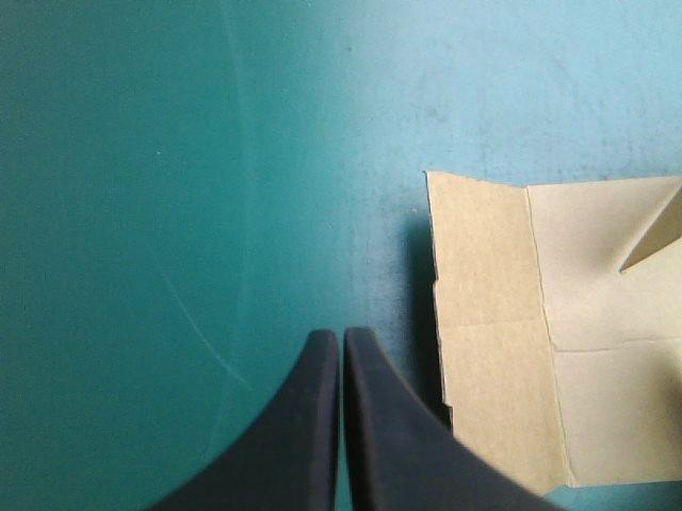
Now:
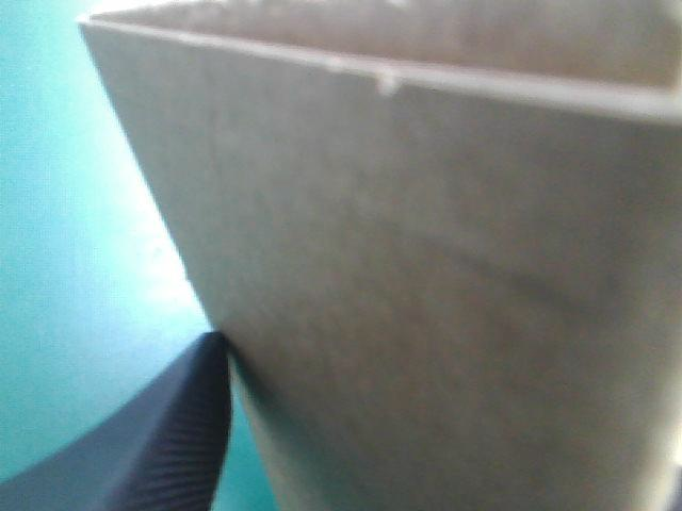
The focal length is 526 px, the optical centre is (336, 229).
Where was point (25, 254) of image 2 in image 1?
[299, 230]
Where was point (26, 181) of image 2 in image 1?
[301, 145]
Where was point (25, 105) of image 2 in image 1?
[302, 53]
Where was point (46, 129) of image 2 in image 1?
[323, 82]
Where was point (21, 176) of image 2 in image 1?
[297, 138]
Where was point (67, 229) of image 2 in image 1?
[342, 203]
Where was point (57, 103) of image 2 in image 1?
[334, 49]
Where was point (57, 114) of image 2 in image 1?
[334, 63]
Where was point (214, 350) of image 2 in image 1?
on the gripper
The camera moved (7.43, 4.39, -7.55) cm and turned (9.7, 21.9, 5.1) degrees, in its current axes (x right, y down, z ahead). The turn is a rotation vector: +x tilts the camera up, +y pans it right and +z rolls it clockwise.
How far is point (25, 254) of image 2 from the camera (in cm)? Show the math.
Same point in image 1: (299, 230)
Lens distortion: small
Corrected for the turn = (299, 230) rotated by (-9.7, -21.9, -5.1) degrees = (82, 340)
Shift in y = 340 - 254 = 86 px
Pixels from centre = 340 - 229 = 111 px
Depth = (focal length * move down - pixels from centre * move ahead) / shift = (526 * 4.39 - 111 * (-7.55)) / 86 = (2309.14 - (-838.05)) / 86 = 3147.19 / 86 = 36.6 cm
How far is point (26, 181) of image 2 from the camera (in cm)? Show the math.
Same point in image 1: (301, 145)
Lens distortion: small
Corrected for the turn = (301, 145) rotated by (-9.7, -21.9, -5.1) degrees = (80, 245)
Shift in y = 245 - 181 = 64 px
Pixels from centre = 245 - 229 = 16 px
Depth = (focal length * move down - pixels from centre * move ahead) / shift = (526 * 4.39 - 16 * (-7.55)) / 64 = (2309.14 - (-120.8)) / 64 = 2429.94 / 64 = 38.0 cm
